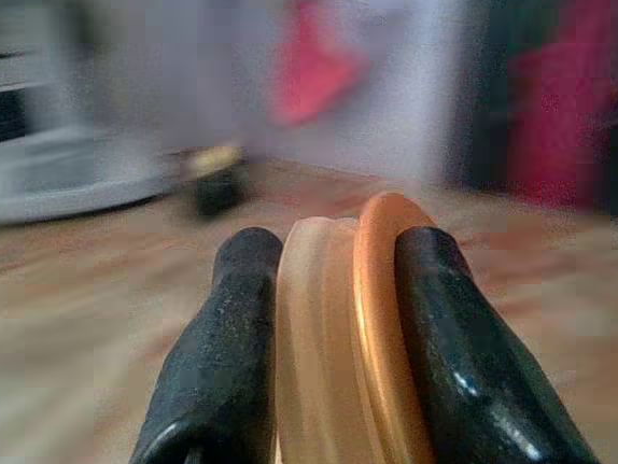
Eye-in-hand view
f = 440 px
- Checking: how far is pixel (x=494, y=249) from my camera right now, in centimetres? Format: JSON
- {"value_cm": 38.1}
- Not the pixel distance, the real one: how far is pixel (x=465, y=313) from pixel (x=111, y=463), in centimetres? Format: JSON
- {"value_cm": 21.3}
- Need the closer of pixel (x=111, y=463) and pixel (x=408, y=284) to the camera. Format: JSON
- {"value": "pixel (x=408, y=284)"}
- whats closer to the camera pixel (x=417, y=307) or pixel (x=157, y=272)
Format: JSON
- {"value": "pixel (x=417, y=307)"}
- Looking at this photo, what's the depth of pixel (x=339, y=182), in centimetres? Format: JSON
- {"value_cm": 53.8}
